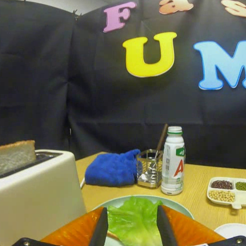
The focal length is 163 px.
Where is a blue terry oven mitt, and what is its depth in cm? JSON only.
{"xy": [112, 167], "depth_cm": 51.8}
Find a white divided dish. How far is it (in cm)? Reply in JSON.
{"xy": [235, 192], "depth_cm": 35.2}
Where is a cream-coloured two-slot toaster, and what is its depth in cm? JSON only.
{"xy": [23, 197], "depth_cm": 16.9}
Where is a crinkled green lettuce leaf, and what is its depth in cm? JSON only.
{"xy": [135, 222], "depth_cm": 26.5}
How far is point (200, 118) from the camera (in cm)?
67.2
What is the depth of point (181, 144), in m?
0.393
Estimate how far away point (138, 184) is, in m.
0.491
